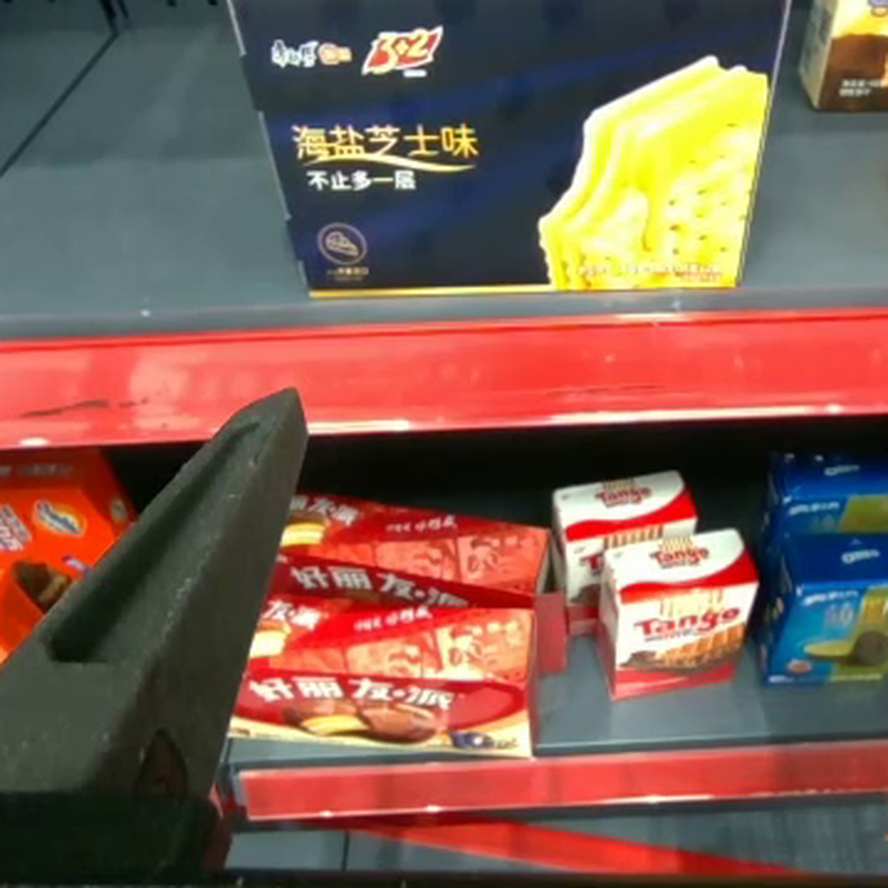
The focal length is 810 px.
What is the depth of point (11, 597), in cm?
51.3
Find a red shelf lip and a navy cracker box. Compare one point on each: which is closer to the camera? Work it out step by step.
Red shelf lip: at (772, 362), depth: about 33.3 cm
Navy cracker box: at (520, 137), depth: about 26.7 cm
Comparison: 26.7 < 33.3
Closer to the camera: navy cracker box
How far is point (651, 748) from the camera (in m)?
0.57
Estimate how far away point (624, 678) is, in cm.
57.3
